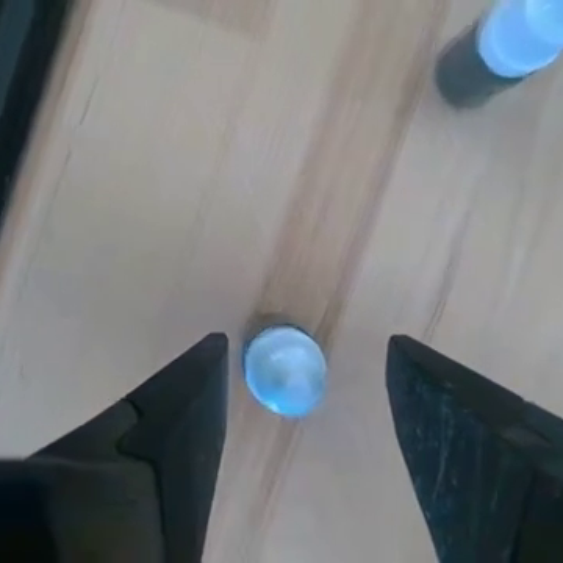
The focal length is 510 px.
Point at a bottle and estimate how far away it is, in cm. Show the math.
Location: (282, 352)
Opposite edges: (284, 322), (284, 416)
Apparent span = 416 - 322 = 94 px
True span: about 2.1 cm
Depth = focal length * true span / apparent span = 510 * 2.1 / 94 = 11.4 cm
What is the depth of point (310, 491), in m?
0.141
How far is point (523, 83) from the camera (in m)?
0.140
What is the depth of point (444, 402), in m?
0.079
